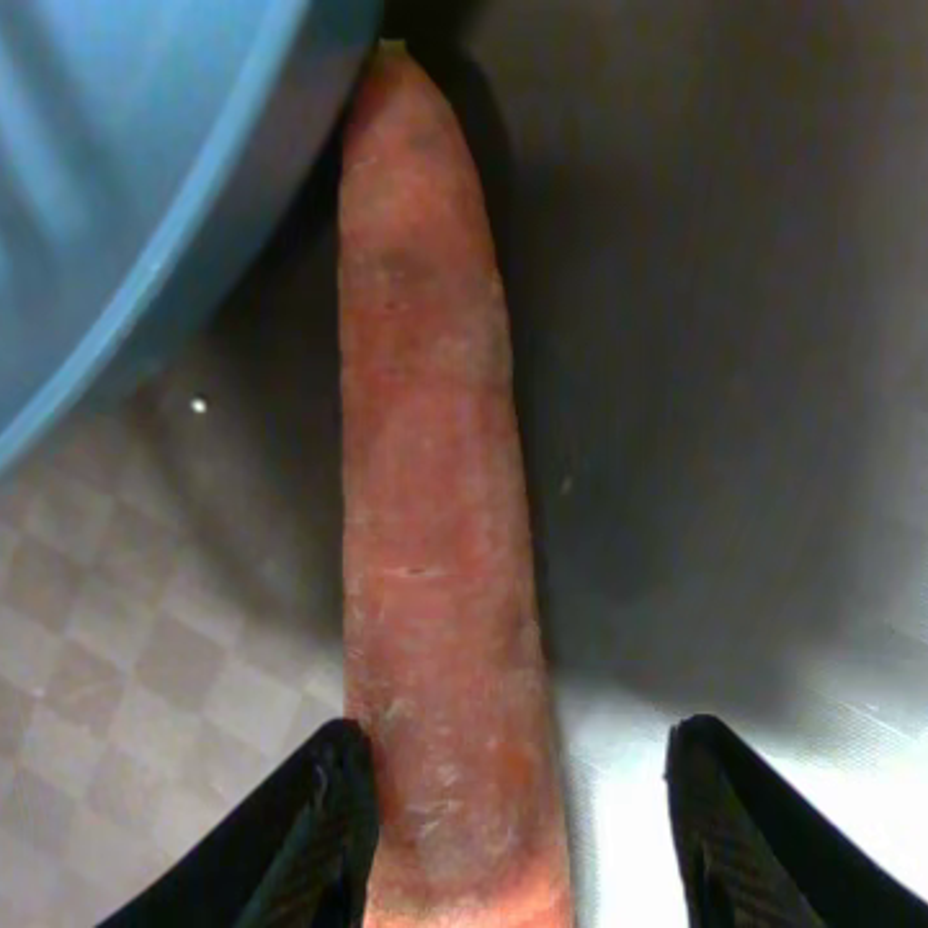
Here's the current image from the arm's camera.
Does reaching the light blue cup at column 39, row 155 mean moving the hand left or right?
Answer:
left
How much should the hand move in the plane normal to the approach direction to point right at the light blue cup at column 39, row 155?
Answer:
left 6.4 cm and up 6.0 cm
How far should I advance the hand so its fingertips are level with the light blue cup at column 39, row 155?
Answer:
5.0 cm
